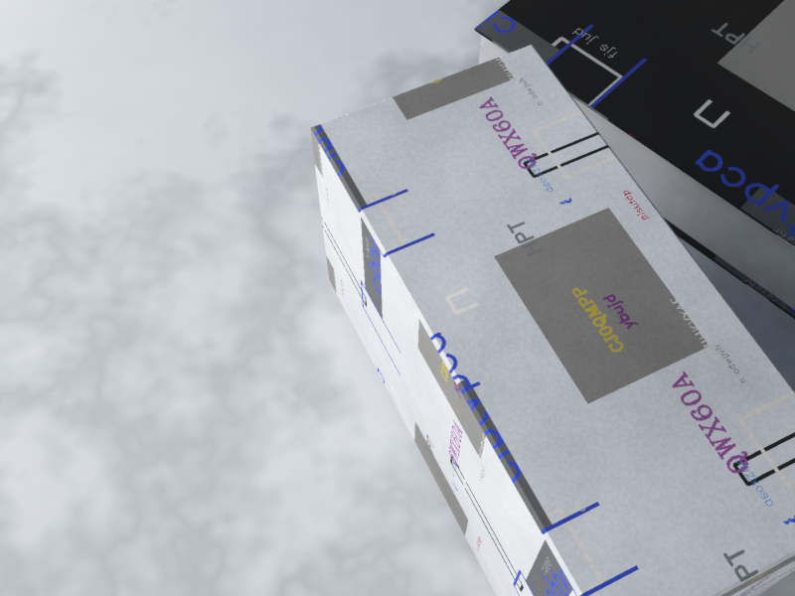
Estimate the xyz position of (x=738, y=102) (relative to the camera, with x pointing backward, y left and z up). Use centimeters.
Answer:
(-29.6, -10.5, 6.0)

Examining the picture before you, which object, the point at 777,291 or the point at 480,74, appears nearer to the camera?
the point at 480,74

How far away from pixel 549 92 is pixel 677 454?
9.6 cm

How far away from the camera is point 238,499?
0.264 meters

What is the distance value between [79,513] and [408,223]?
12.4 centimetres

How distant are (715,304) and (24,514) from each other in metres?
0.187

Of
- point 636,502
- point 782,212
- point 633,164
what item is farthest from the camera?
point 633,164

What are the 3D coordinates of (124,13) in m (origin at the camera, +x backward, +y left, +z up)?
(-0.355, 0.100, 0.105)

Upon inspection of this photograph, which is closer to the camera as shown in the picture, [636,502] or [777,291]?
[636,502]

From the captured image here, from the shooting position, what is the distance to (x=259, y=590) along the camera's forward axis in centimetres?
25.1

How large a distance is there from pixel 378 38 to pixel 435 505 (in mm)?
174

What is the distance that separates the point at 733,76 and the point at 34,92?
0.768 ft

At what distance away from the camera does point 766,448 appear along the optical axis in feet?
0.631

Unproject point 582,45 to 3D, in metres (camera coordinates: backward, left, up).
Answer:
(-0.308, -0.059, 0.081)

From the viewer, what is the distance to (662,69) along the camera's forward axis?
11.91 inches

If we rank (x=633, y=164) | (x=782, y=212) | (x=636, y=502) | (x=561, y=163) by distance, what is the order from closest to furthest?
(x=636, y=502)
(x=561, y=163)
(x=782, y=212)
(x=633, y=164)

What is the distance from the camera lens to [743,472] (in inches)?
7.47

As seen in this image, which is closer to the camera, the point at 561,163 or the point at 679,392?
the point at 679,392

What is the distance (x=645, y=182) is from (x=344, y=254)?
106mm

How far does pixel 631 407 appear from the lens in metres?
0.197

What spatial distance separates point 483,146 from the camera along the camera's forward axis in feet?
0.755

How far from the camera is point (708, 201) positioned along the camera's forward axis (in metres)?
0.288

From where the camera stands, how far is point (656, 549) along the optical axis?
0.182 metres
